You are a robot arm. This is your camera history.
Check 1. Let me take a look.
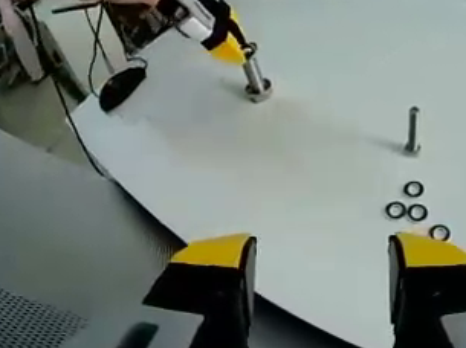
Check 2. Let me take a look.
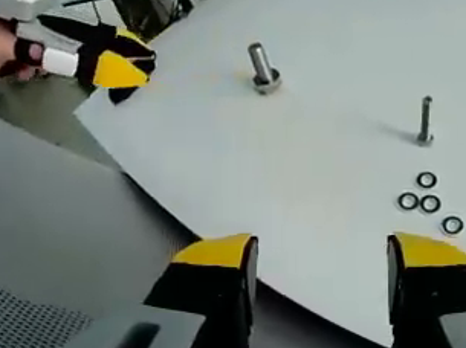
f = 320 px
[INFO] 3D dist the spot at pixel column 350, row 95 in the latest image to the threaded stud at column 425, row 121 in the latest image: 117 mm
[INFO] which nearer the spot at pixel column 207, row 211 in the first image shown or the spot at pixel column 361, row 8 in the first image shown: the spot at pixel column 207, row 211 in the first image shown
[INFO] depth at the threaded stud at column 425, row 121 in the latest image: 252 mm
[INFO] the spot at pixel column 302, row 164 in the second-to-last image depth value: 334 mm
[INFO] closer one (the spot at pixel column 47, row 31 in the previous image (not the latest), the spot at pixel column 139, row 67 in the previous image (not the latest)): the spot at pixel column 139, row 67 in the previous image (not the latest)
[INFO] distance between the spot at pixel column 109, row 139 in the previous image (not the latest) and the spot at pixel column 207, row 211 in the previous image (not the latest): 248 mm
